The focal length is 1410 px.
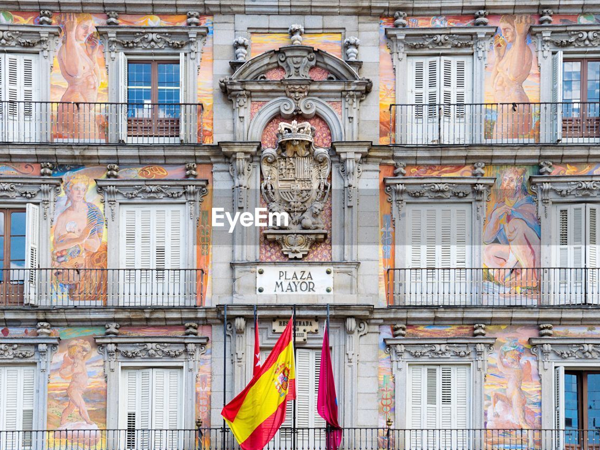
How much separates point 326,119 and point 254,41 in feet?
7.83

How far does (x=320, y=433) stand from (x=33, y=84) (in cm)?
990

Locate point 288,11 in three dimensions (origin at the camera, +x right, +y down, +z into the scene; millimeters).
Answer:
(-247, -4723, 31254)

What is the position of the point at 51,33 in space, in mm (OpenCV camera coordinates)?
(-5473, -4231, 31162)

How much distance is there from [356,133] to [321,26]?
101 inches

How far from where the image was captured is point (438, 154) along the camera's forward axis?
30.6m

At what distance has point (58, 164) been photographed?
30.8 m

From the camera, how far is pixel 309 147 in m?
30.9

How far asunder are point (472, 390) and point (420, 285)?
2.51 meters

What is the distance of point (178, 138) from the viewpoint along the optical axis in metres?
31.0

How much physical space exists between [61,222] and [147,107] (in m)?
3.15

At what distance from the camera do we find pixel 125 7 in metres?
31.3

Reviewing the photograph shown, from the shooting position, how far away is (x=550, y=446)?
2986 cm

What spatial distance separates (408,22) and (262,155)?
4415 millimetres

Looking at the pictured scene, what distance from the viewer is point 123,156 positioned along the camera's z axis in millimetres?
30698

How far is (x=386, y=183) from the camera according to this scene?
30767 mm

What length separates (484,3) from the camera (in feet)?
102

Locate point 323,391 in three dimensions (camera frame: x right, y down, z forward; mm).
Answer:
(482, 3442, 29210)
